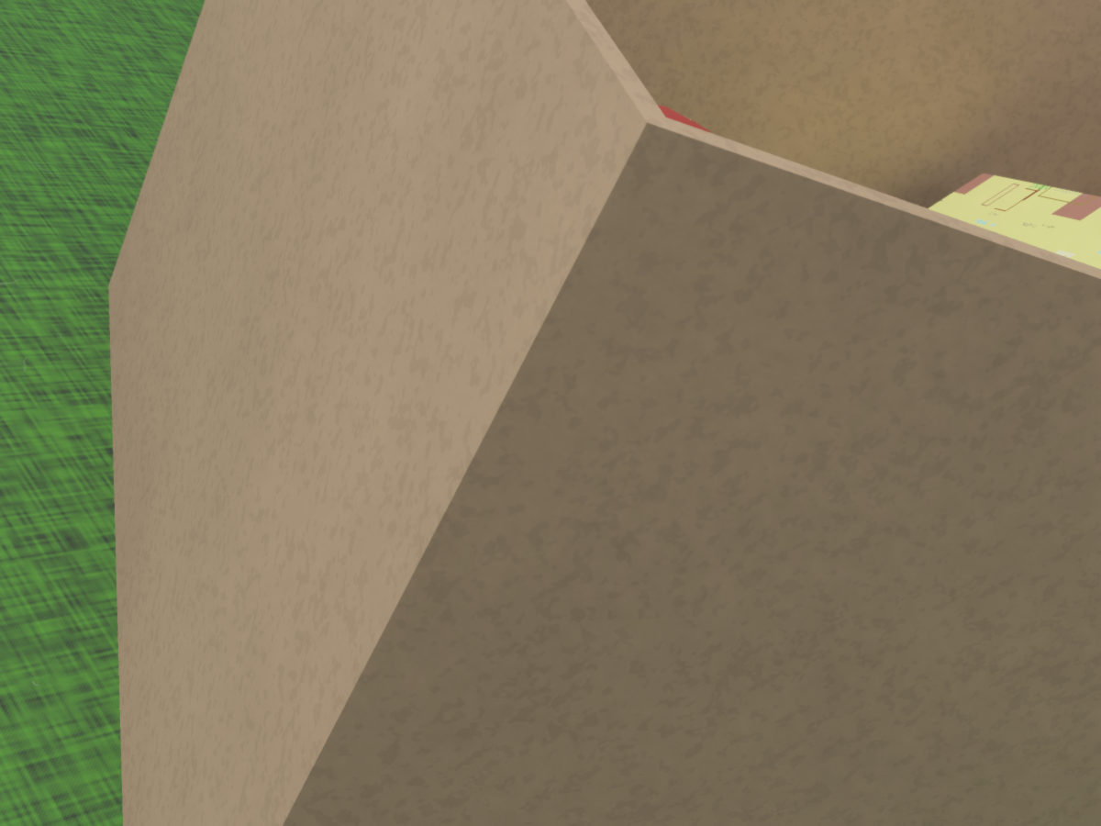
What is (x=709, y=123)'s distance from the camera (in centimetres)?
52.4

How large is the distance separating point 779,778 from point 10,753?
18.0 centimetres

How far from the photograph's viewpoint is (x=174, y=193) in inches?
17.10

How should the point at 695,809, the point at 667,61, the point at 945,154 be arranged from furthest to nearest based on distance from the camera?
the point at 945,154 > the point at 667,61 > the point at 695,809

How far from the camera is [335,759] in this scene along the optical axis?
0.758ft

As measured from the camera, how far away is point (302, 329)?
0.939 ft

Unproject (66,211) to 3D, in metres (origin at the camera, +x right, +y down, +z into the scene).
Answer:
(-0.178, -0.074, 0.535)

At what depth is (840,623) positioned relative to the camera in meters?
0.242

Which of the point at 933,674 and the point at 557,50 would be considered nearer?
the point at 557,50

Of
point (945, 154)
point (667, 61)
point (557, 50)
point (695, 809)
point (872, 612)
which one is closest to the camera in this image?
point (557, 50)

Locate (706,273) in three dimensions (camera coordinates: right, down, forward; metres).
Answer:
(0.020, -0.018, 0.191)

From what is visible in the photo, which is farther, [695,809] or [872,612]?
[695,809]

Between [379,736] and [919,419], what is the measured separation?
9.7 centimetres

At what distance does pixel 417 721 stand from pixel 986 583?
0.321ft

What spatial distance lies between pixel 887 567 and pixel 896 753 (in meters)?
0.051

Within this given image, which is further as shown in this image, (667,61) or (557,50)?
(667,61)

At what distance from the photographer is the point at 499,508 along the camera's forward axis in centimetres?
20.7

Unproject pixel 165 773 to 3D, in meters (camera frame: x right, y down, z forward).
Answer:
(-0.082, 0.076, 0.309)

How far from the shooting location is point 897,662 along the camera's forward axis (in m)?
0.252

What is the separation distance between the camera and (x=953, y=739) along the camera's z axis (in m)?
0.271

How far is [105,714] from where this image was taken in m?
0.355

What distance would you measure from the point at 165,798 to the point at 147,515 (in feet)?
0.306

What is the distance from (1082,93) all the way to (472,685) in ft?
1.397
